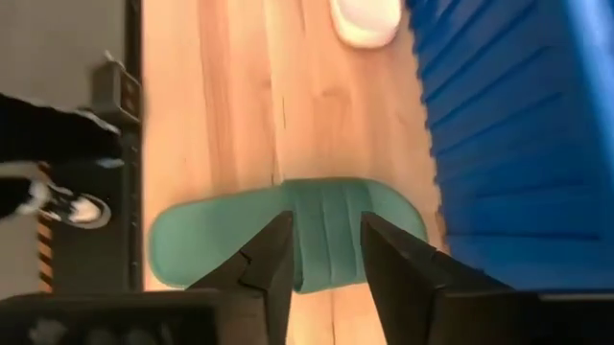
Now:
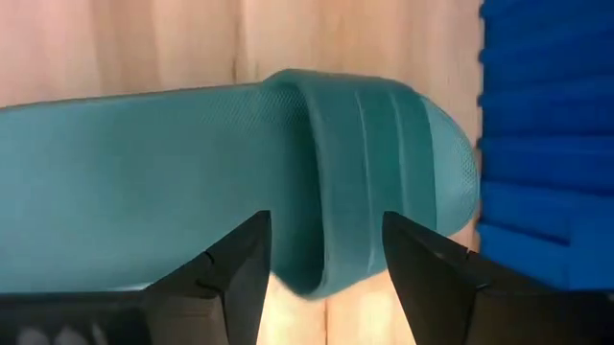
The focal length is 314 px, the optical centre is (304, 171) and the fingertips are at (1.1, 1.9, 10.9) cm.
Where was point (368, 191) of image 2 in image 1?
[328, 239]
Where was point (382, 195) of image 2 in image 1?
[338, 238]
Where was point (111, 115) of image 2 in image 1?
[216, 203]
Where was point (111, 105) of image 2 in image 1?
[216, 199]
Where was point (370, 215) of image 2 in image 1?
[330, 252]
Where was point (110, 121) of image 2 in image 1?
[216, 205]
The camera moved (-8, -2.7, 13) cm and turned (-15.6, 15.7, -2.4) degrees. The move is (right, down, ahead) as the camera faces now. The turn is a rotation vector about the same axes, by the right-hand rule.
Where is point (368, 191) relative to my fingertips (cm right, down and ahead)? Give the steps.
In image 1: (328, 239)
Lens distortion: small
Without the rotation = (328, 239) rotated by (15.6, -15.7, 2.4) degrees = (240, 151)
Parallax in x = 240 - 368 = -128 px
Pixels from centre = 240 - 304 = -64 px
Depth = (focal length * move right - pixels from centre * move ahead) / parallax = (314 * (-8) - (-64) * 13) / (-128) = (-2512 - (-832)) / (-128) = -1680 / (-128) = 13.1 cm
Right of the camera = (x - centre x) * depth / focal length = (368 - 304) * 13.1 / 314 = 2.7 cm
Down from the camera = (y - centre y) * depth / focal length = (191 - 171) * 13.1 / 314 = 0.8 cm
Offset = (right, down, depth) - fingertips = (2.7, 0.8, 13.1) - (1.1, 1.9, 10.9) = (1.6, -1.1, 2.2) cm
Between the fingers? no
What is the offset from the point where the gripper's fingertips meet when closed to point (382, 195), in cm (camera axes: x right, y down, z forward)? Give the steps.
In image 1: (338, 238)
Lens distortion: small
Without the rotation = (338, 238) rotated by (15.6, -15.7, 2.4) degrees = (250, 151)
Parallax in x = 250 - 382 = -132 px
Pixels from centre = 250 - 304 = -54 px
Depth = (focal length * move right - pixels from centre * move ahead) / parallax = (314 * (-8) - (-54) * 13) / (-132) = (-2512 - (-702)) / (-132) = -1810 / (-132) = 13.7 cm
Right of the camera = (x - centre x) * depth / focal length = (382 - 304) * 13.7 / 314 = 3.4 cm
Down from the camera = (y - centre y) * depth / focal length = (195 - 171) * 13.7 / 314 = 1.0 cm
Offset = (right, down, depth) - fingertips = (3.4, 1.0, 13.7) - (1.1, 1.9, 10.9) = (2.3, -0.9, 2.8) cm
Between the fingers? no
